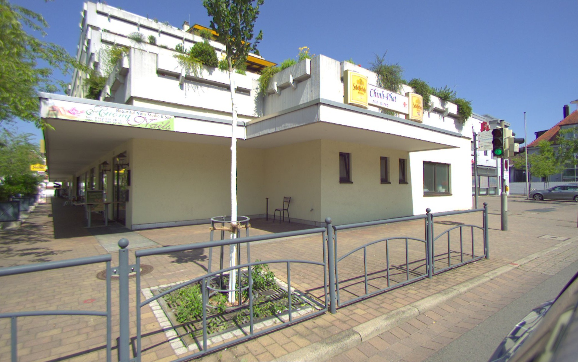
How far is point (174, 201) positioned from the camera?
9647mm

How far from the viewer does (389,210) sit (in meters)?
11.6

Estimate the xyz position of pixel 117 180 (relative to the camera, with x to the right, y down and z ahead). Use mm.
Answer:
(-6169, 104, 11002)

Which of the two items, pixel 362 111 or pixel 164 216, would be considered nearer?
pixel 362 111

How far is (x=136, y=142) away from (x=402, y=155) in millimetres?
9845

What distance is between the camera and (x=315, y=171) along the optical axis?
9.59 meters

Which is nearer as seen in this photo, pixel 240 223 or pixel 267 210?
pixel 240 223

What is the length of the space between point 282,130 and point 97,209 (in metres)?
9.46

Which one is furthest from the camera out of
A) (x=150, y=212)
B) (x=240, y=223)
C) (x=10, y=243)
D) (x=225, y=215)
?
(x=225, y=215)

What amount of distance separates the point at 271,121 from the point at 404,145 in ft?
19.0

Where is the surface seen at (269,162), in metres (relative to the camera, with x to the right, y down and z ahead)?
(-0.61, -0.56, 11.64)

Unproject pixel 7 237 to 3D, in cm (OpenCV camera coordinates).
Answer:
(-739, 153, 797)

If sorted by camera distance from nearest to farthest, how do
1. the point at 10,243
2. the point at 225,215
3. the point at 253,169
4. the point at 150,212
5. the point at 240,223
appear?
the point at 10,243 < the point at 150,212 < the point at 240,223 < the point at 225,215 < the point at 253,169

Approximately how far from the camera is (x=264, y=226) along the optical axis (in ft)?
30.4

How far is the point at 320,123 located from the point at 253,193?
5.11 m

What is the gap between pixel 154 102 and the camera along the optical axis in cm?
940

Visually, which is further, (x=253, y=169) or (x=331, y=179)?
(x=253, y=169)

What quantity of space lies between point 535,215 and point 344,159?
950 centimetres

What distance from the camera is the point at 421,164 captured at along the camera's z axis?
43.3 feet

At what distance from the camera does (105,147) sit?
1090 centimetres

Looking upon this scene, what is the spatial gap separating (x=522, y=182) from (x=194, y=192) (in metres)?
52.3

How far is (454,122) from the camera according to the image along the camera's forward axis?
50.2ft

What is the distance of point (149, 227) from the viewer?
912 cm
